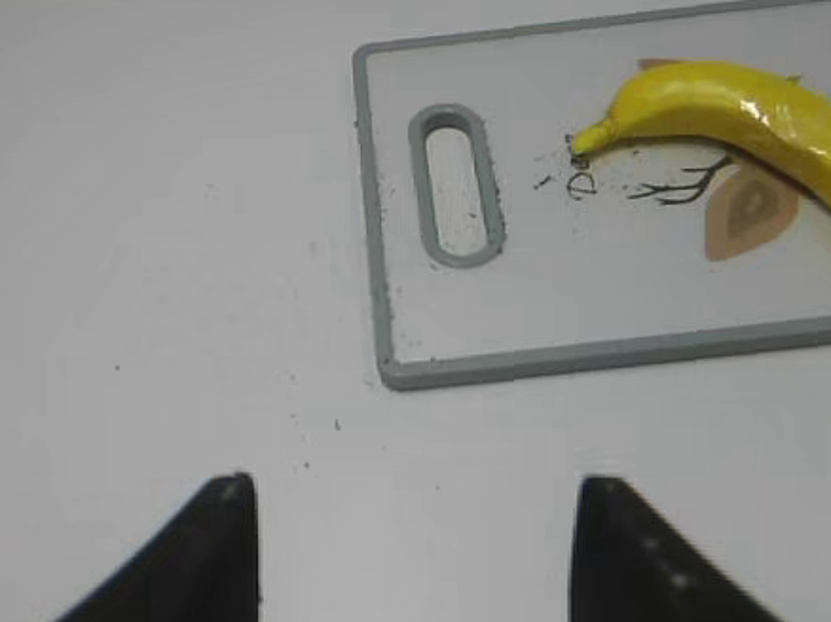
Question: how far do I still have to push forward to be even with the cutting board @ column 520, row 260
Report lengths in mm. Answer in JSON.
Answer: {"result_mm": 326}

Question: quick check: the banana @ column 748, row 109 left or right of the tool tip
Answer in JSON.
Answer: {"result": "right"}

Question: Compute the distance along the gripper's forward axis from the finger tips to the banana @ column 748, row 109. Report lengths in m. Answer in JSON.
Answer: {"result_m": 0.352}

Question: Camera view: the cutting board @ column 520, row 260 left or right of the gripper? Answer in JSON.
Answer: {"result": "right"}

